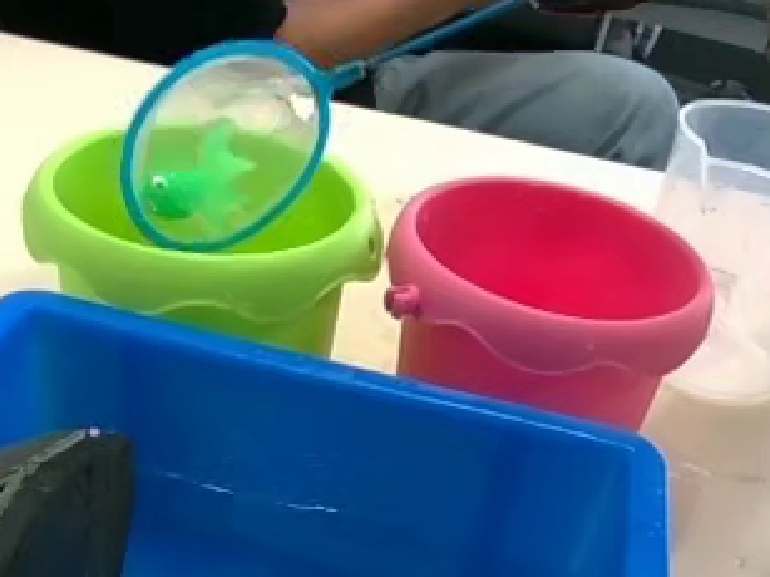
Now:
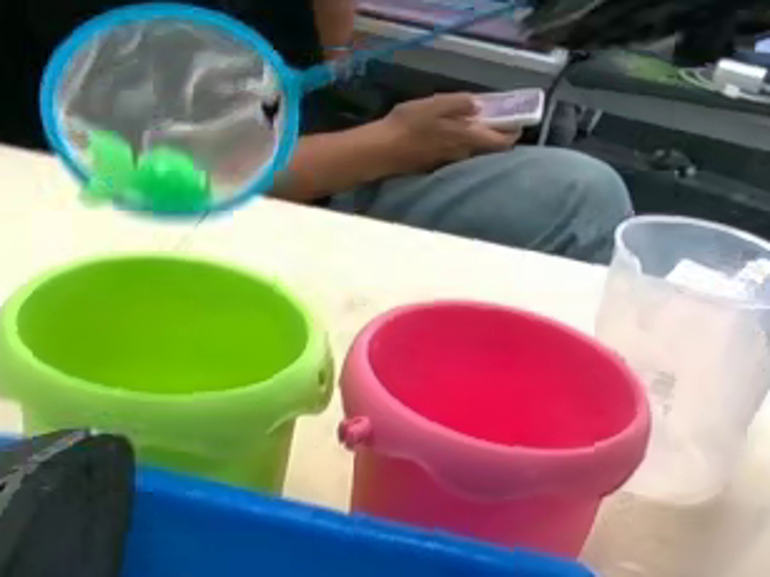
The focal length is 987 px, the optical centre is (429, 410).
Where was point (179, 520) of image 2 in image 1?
[219, 381]
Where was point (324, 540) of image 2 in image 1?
[373, 404]
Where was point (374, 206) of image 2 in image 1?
[426, 112]
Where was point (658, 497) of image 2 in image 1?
[716, 395]
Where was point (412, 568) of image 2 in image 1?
[462, 433]
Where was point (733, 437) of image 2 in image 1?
out of view
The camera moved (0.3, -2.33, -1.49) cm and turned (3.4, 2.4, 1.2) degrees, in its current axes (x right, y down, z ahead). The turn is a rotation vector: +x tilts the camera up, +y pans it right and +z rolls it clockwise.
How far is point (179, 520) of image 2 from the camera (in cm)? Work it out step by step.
Match in image 1: (219, 381)
Lens distortion: small
Corrected for the turn = (219, 381) rotated by (-3.4, -2.4, -1.2) degrees = (175, 444)
Shift in y = 444 - 520 = -76 px
Pixels from centre = 444 - 410 = 34 px
Depth = (focal length × move down - pixels from centre × move ahead) / shift = (987 × (-2.33) - 34 × (-1.49)) / (-76) = (-2299.71 - (-50.66)) / (-76) = -2249.05 / (-76) = 29.6 cm
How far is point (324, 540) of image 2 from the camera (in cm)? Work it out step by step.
Match in image 1: (373, 404)
Lens distortion: small
Corrected for the turn = (373, 404) rotated by (-3.4, -2.4, -1.2) degrees = (332, 464)
Shift in y = 464 - 540 = -76 px
Pixels from centre = 464 - 410 = 54 px
Depth = (focal length × move down - pixels from centre × move ahead) / shift = (987 × (-2.33) - 54 × (-1.49)) / (-76) = (-2299.71 - (-80.46)) / (-76) = -2219.25 / (-76) = 29.2 cm
